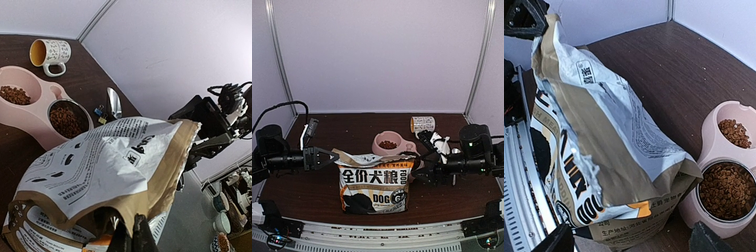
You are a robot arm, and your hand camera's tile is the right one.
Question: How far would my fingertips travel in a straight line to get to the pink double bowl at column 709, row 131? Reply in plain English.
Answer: Around 32.7cm to the pink double bowl at column 709, row 131.

